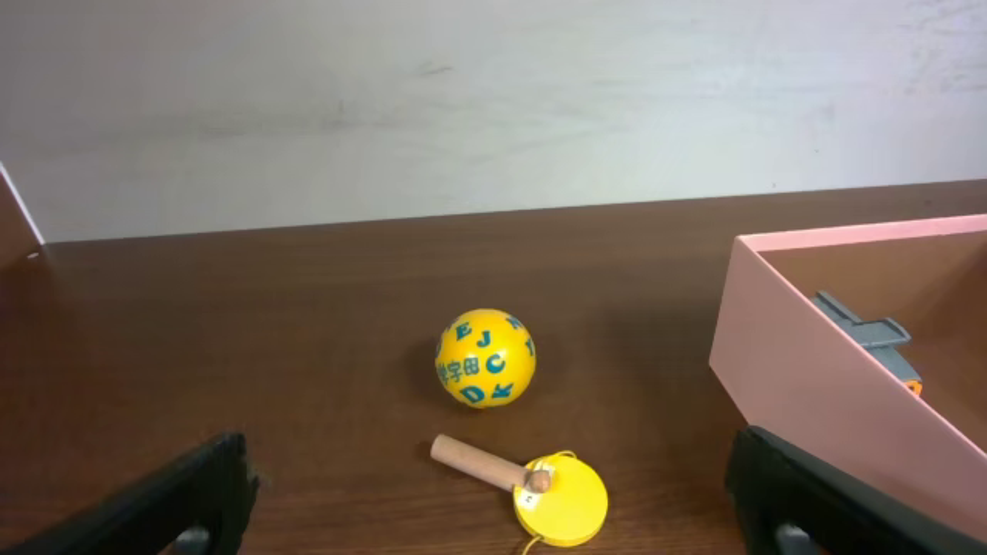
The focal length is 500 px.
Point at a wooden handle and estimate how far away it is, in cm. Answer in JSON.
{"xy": [505, 475], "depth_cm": 27.5}
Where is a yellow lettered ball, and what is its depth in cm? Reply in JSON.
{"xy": [485, 353], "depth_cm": 32.0}
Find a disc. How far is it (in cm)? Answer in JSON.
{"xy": [560, 514], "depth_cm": 25.6}
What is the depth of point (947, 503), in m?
0.185
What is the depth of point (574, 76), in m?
0.547
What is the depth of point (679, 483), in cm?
28.0
